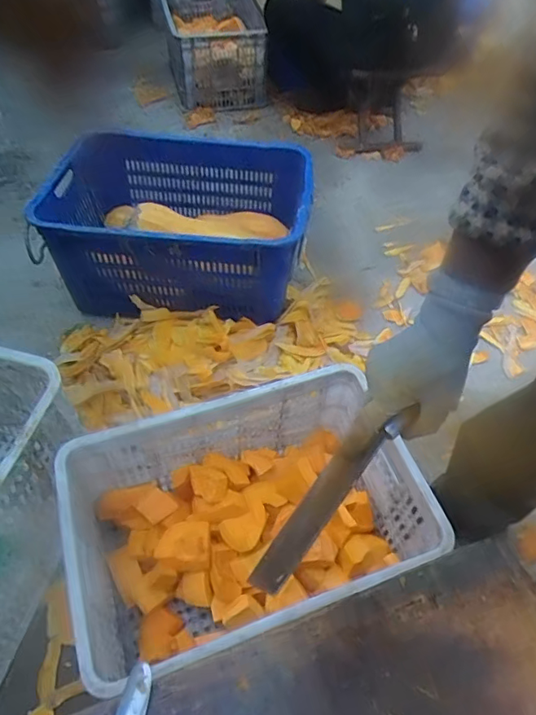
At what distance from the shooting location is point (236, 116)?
1492mm

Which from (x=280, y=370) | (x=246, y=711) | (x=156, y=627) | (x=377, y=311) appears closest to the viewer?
(x=246, y=711)

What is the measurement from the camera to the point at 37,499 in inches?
31.98

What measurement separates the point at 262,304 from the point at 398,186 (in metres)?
0.602

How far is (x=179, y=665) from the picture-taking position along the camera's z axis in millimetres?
593

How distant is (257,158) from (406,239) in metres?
0.475

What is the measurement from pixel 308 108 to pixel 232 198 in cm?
50.5

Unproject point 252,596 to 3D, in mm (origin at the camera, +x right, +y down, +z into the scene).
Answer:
(-24, 377, 810)

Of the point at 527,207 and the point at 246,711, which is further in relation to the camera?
the point at 246,711

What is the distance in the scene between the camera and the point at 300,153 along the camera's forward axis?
3.764 ft

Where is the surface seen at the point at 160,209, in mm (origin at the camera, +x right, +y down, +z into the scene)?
(-228, -312, 1083)

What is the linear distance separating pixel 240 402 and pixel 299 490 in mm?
196

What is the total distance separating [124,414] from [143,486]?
6.87 inches

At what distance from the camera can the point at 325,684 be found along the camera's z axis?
489mm

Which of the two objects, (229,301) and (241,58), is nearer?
(229,301)

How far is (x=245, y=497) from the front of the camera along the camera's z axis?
88.8 centimetres

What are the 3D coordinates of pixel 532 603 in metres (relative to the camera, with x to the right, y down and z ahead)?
(0.269, 0.251, 0.522)

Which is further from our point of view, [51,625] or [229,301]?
[229,301]

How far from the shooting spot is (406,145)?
59.84 inches

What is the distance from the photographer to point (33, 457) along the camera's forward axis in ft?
2.591

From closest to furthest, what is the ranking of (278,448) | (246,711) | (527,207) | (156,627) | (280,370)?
(527,207) < (246,711) < (156,627) < (278,448) < (280,370)

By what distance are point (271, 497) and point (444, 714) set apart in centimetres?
45.0

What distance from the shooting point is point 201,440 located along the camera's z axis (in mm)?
887
